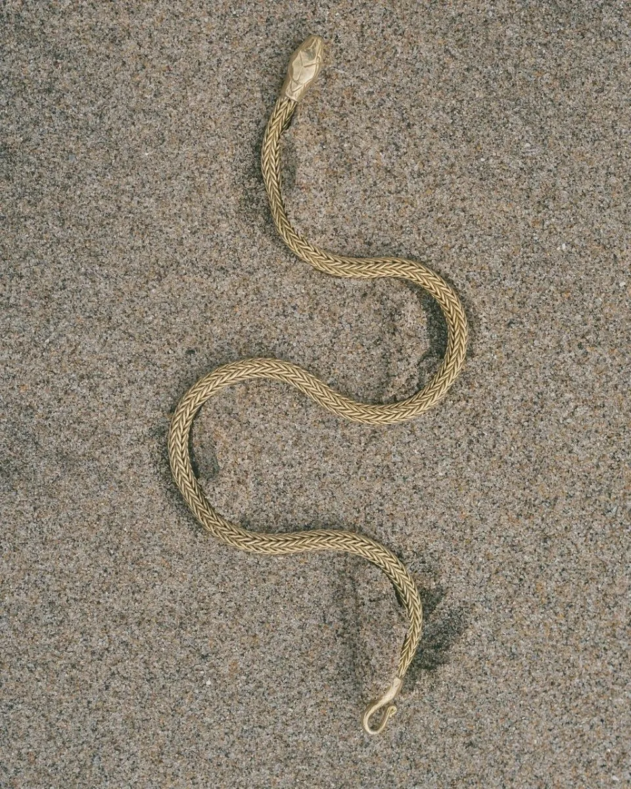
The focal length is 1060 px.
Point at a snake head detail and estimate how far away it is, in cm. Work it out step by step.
Pixel: (303, 68)
Edge pixels: (289, 98), (318, 35)
Apparent size = √((318 - 289)² + (98 - 35)²) = 69 px
Actual size ≈ 1.0 cm
Depth = focal length · actual size / apparent size = 1060 · 1.0 / 69 = 15.4 cm
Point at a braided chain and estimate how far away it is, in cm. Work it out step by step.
Pixel: (325, 401)
Edge pixels: (306, 41), (372, 732)
Apparent size = √((372 - 306)² + (732 - 41)²) = 694 px
Actual size ≈ 10.7 cm
Depth = focal length · actual size / apparent size = 1060 · 10.7 / 694 = 16.3 cm
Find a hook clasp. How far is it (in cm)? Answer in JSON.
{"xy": [379, 705], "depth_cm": 16.3}
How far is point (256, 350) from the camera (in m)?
0.167
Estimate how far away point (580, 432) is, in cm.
16.8
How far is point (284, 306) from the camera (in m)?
0.167
